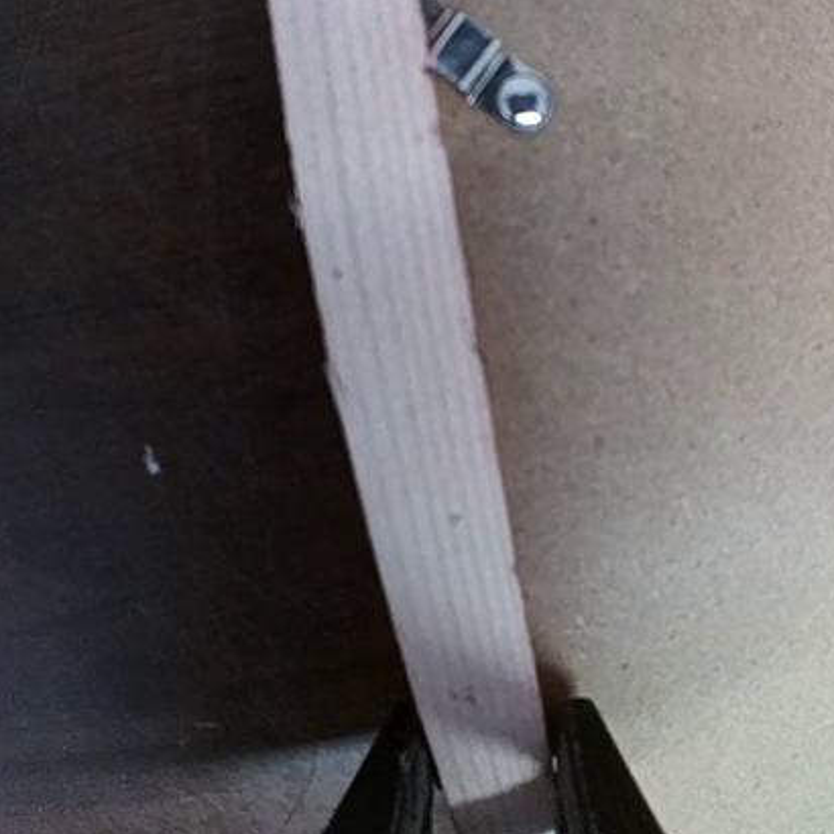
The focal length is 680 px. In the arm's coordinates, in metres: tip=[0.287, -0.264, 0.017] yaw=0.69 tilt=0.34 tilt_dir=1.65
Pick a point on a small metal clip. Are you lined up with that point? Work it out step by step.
Small metal clip: pixel (466, 55)
Going straight down, the gripper lands at: (493, 731)
Offset right in the image ~ -0.004 m
Offset up in the image ~ 0.095 m
Image right, in the arm's axes = (cos(yaw), sin(yaw)) = (cos(0.69), sin(0.69)) = (0.771, 0.637)
Image up, in the arm's axes = (-sin(yaw), cos(yaw)) = (-0.637, 0.771)
Move = offset right * image right + offset up * image up = -0.004 * (0.771, 0.637) + 0.095 * (-0.637, 0.771) = (-0.064, 0.071) m
Target = tip + move = (0.287, -0.264) + (-0.064, 0.071) = (0.223, -0.193) m
Distance to move = sqrt((-0.064)**2 + 0.071**2) = 0.096 m
Lined up (within 0.02 m)? 0.096 >= 0.02, so no
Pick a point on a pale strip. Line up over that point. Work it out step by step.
Pale strip: pixel (377, 214)
Going straight down, the gripper lands at: (493, 731)
Offset right in the image ~ -0.015 m
Offset up in the image ~ 0.073 m
Image right, in the arm's axes = (cos(yaw), sin(yaw)) = (cos(0.69), sin(0.69)) = (0.771, 0.637)
Image up, in the arm's axes = (-sin(yaw), cos(yaw)) = (-0.637, 0.771)
Move = offset right * image right + offset up * image up = -0.015 * (0.771, 0.637) + 0.073 * (-0.637, 0.771) = (-0.058, 0.047) m
Target = tip + move = (0.287, -0.264) + (-0.058, 0.047) = (0.229, -0.217) m
Distance to move = sqrt((-0.058)**2 + 0.047**2) = 0.075 m
Lined up before moving (within 0.02 m)? 0.075 >= 0.02, so no
